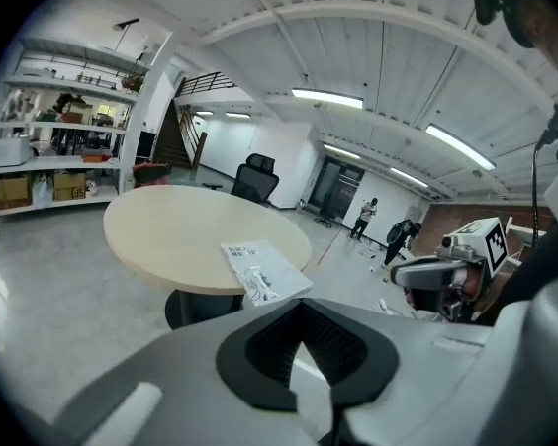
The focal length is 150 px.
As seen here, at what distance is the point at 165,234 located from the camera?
0.412m

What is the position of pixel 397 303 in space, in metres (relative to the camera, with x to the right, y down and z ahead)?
(1.762, 1.214, 1.677)

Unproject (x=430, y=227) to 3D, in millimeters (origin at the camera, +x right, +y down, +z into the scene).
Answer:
(5058, 117, 3572)

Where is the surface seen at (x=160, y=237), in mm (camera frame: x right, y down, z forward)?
(-353, 41, 390)

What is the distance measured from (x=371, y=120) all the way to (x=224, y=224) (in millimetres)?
3146

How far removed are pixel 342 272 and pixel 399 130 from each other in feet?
9.074

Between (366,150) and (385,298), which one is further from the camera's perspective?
(366,150)

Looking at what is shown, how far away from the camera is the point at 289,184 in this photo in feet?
14.754

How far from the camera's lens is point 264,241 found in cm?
59.8

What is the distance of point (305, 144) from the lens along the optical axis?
4.142 meters

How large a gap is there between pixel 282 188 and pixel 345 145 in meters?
2.434

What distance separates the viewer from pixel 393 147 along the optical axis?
294.4 centimetres

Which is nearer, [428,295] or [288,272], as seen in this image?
[428,295]

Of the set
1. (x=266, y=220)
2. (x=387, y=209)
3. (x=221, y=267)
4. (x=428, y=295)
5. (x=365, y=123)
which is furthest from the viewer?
(x=387, y=209)

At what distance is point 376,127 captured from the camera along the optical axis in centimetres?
251.8

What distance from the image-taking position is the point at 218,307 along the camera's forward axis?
0.989 metres

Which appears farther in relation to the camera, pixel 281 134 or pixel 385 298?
pixel 281 134

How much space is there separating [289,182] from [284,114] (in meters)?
2.086

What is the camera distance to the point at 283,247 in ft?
2.058

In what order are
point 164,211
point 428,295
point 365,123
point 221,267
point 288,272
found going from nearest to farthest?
point 428,295
point 221,267
point 288,272
point 164,211
point 365,123

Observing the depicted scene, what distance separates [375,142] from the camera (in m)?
3.244

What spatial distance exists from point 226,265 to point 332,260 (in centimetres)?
240.1

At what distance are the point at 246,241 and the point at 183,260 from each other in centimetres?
25.0
